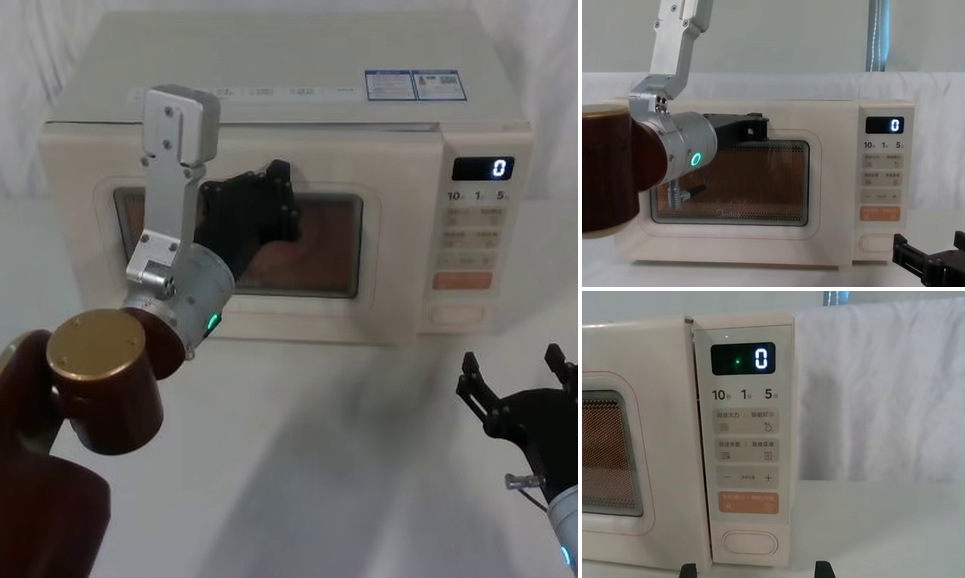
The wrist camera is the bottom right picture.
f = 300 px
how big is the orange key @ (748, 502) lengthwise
Approximately 5.8 centimeters.
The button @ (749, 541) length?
Approximately 5.8 centimeters.
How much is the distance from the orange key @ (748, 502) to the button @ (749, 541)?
Approximately 4.5 centimeters.
